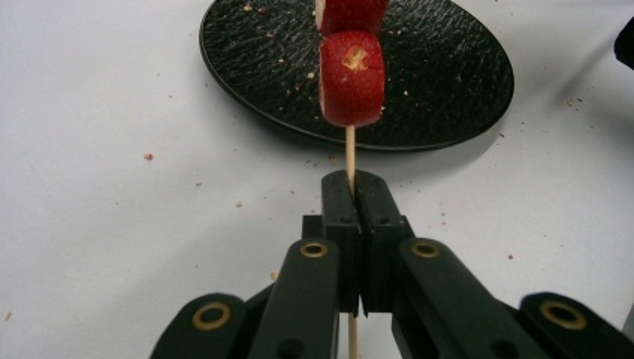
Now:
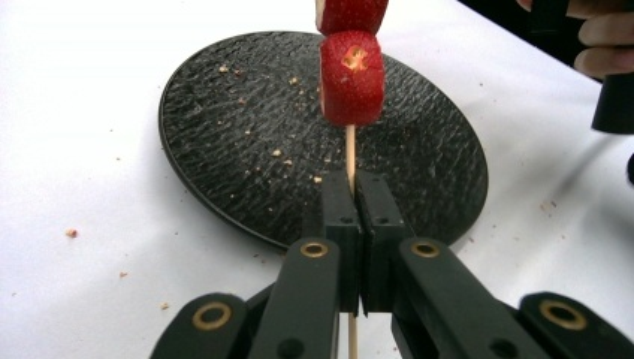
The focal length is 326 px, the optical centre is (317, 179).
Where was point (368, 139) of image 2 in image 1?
[392, 58]
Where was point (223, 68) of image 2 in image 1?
[247, 7]
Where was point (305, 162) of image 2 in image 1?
hidden
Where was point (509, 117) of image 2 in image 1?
[527, 28]
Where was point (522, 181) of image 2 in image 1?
[546, 83]
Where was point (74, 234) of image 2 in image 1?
[150, 157]
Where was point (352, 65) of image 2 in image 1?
moved
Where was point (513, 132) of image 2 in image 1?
[533, 41]
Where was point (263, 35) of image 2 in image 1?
out of view
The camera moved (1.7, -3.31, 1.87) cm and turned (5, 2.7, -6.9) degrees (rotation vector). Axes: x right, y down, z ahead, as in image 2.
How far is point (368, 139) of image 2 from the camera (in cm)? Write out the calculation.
Match in image 1: (392, 58)
Lens distortion: small
Corrected for the turn = (392, 58) rotated by (-5, -2.7, 6.9) degrees = (386, 99)
Shift in y = 99 - 139 = -40 px
Pixels from centre = 99 - 179 = -80 px
Depth = (focal length · move down - pixels from centre · move ahead) / shift = (326 · (-3.31) - (-80) · 1.87) / (-40) = (-1079.06 - (-149.6)) / (-40) = -929.46 / (-40) = 23.2 cm
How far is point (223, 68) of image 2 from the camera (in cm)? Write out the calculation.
Match in image 1: (247, 7)
Lens distortion: small
Corrected for the turn = (247, 7) rotated by (-5, -2.7, 6.9) degrees = (253, 33)
Shift in y = 33 - 68 = -35 px
Pixels from centre = 33 - 179 = -146 px
Depth = (focal length · move down - pixels from centre · move ahead) / shift = (326 · (-3.31) - (-146) · 1.87) / (-35) = (-1079.06 - (-273.02)) / (-35) = -806.04 / (-35) = 23.0 cm
